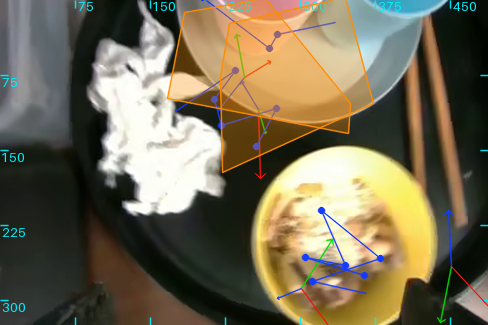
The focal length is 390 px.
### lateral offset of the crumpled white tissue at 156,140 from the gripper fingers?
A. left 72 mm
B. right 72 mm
A. left 72 mm

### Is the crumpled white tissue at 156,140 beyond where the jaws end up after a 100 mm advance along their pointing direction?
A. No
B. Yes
B. Yes

